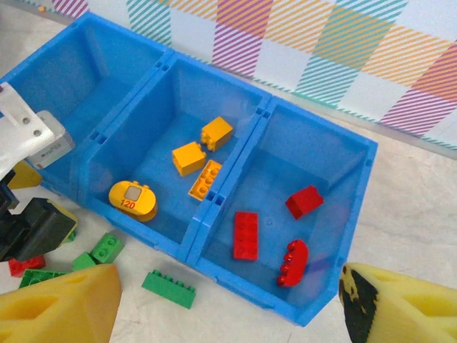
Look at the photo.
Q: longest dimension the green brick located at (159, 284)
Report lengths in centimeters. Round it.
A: About 6 centimeters
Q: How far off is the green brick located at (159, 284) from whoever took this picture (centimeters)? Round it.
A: About 33 centimeters
